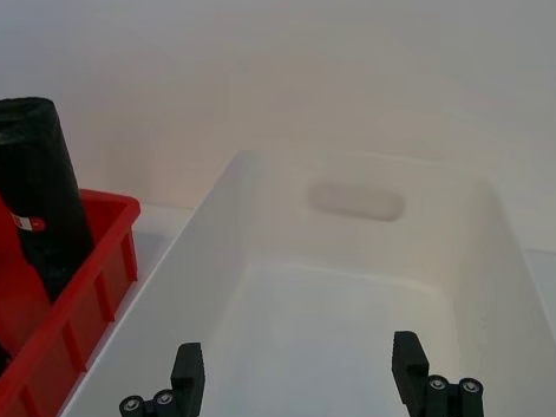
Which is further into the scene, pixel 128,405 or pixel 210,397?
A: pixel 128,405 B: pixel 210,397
B
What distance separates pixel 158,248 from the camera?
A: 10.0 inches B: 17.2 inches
B
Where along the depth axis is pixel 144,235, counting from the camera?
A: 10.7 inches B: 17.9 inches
B
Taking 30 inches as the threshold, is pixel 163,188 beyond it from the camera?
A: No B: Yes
A
